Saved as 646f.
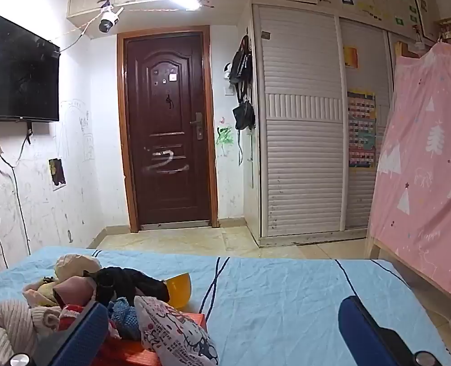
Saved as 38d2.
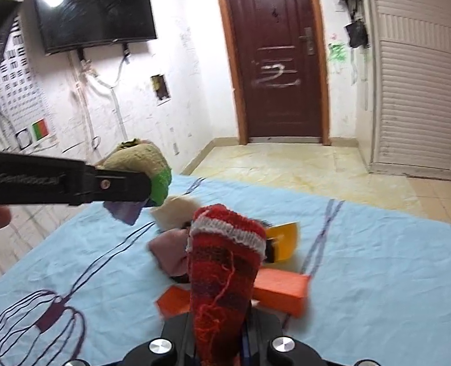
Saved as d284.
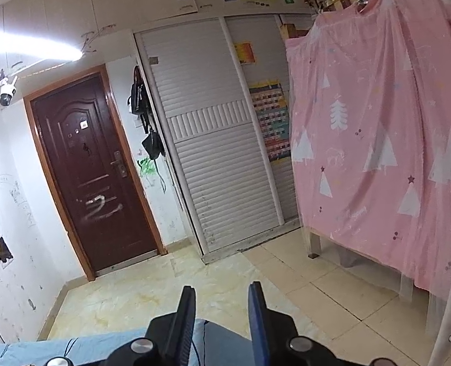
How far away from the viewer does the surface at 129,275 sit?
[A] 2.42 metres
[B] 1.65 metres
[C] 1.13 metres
[A]
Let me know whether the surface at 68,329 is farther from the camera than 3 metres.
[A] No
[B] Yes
[A]
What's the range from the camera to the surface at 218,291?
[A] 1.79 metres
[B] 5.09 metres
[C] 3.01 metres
[A]
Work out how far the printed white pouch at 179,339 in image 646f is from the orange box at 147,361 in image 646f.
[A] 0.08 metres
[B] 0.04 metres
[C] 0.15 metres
[B]
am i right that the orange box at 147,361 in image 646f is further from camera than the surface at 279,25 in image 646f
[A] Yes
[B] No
[B]
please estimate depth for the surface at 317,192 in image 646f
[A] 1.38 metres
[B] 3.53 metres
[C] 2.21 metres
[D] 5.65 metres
[C]
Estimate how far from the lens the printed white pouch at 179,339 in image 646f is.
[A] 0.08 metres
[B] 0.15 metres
[B]
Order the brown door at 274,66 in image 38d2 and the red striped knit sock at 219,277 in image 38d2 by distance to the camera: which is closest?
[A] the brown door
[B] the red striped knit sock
[B]
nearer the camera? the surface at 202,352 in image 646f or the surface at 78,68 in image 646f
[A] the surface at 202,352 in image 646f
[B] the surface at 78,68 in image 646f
[A]
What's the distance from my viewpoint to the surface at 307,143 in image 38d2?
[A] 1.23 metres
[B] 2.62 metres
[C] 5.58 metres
[B]
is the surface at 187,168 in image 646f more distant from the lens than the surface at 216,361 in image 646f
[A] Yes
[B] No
[A]
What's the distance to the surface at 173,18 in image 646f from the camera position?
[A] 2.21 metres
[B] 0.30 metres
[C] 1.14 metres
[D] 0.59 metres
[A]
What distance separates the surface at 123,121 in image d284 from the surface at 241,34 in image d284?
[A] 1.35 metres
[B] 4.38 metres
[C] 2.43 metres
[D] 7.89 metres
[A]
